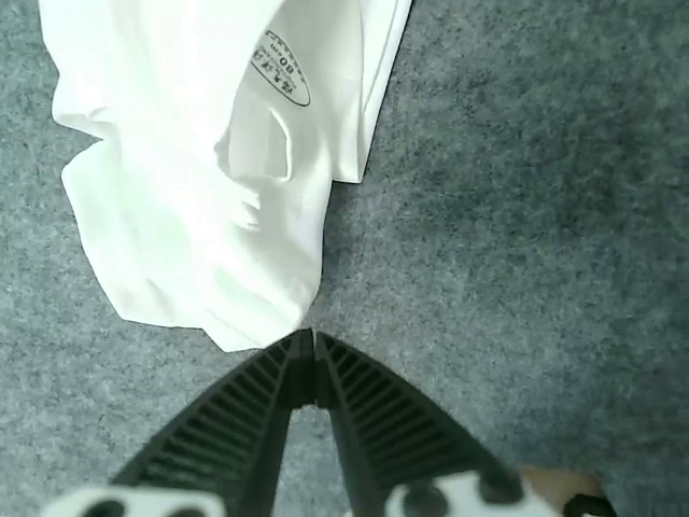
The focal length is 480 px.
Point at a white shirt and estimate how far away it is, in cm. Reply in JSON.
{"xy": [206, 162], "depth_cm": 13.8}
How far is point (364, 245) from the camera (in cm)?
20.2
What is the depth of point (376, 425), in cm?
8.8
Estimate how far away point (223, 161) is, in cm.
13.9
